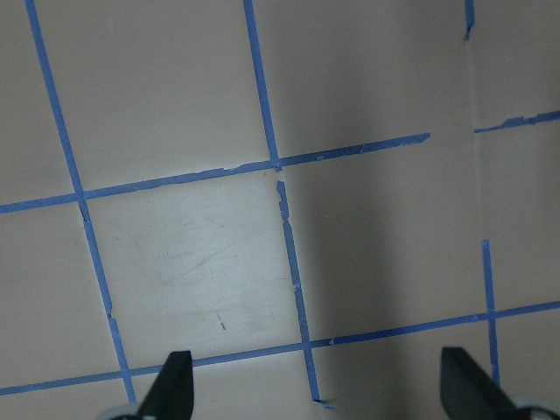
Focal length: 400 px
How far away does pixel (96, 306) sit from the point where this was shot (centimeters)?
51.6 cm

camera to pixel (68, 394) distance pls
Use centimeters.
53.8 cm

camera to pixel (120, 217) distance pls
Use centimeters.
49.5 cm

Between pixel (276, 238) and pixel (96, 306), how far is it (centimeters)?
24.7 cm

